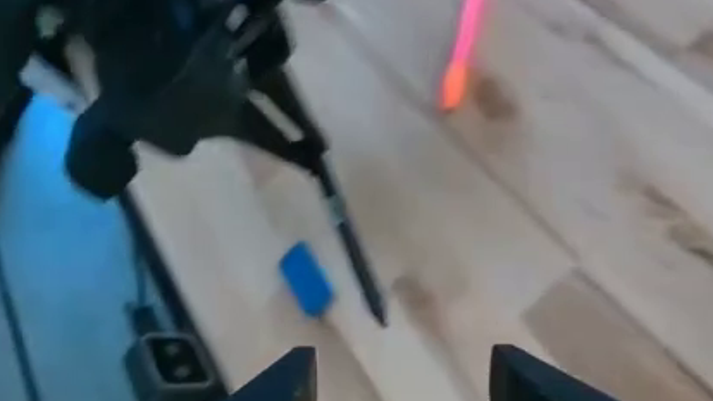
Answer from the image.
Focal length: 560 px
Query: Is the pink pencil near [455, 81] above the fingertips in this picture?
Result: Yes.
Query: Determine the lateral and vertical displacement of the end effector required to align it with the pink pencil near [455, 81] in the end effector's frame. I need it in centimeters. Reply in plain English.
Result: The sideways and vertical offset from the gripper's axis to the pink pencil near [455, 81] is 4.5 centimeters right and 4.6 centimeters up.
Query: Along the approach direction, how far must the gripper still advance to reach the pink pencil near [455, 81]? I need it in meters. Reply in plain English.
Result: Only counting the approach direction, the pink pencil near [455, 81] is forward of the fingertip plane by 0.240 meters.
